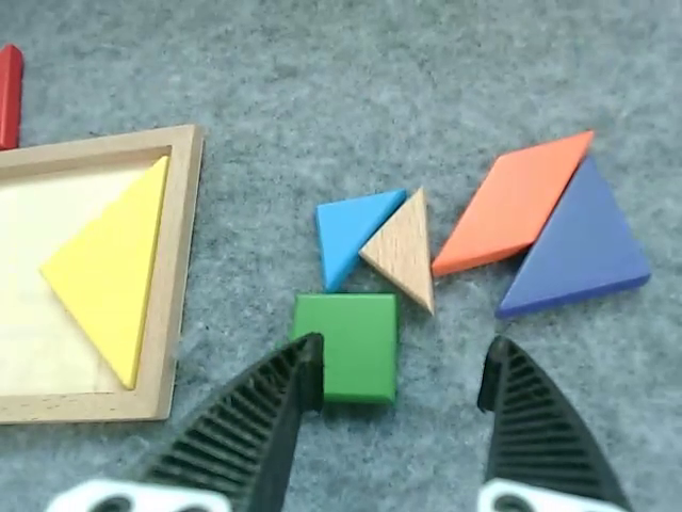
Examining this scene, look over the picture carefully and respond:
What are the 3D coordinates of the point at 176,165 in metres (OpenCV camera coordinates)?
(-0.073, -0.037, 0.198)

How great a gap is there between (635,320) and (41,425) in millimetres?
206

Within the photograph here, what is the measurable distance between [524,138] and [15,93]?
24.7cm

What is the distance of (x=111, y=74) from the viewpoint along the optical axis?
9.53 inches

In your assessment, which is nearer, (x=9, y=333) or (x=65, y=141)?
(x=9, y=333)

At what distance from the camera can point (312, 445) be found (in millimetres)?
153

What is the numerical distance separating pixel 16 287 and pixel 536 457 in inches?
8.14

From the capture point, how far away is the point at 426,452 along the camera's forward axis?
5.72 inches

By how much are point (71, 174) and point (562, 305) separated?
209mm

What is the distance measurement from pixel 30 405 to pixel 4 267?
69mm

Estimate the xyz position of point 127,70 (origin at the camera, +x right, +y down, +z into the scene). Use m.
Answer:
(-0.113, -0.092, 0.240)

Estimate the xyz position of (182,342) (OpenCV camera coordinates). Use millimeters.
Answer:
(-63, 32, 176)

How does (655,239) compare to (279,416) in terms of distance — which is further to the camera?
(655,239)

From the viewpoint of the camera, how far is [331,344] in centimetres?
15.5

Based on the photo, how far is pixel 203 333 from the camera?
0.578 feet

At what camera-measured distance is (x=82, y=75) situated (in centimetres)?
24.6

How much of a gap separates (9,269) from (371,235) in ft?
0.511

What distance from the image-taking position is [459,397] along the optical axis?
149 mm

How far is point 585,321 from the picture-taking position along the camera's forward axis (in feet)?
0.493

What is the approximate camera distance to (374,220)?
170 mm

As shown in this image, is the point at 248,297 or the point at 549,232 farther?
the point at 248,297

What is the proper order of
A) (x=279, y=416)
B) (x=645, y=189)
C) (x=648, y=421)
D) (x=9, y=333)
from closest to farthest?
(x=279, y=416) → (x=648, y=421) → (x=645, y=189) → (x=9, y=333)

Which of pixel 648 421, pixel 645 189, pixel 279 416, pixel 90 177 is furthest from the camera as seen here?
pixel 90 177
